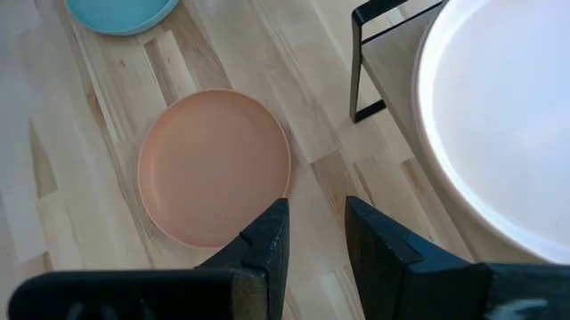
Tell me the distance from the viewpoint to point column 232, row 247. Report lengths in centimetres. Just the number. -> 6.6
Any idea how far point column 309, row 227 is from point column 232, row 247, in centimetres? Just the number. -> 27.0
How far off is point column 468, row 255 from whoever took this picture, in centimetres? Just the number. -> 30.0
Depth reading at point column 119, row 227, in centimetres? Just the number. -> 36.3
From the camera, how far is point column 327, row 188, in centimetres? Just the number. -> 33.1
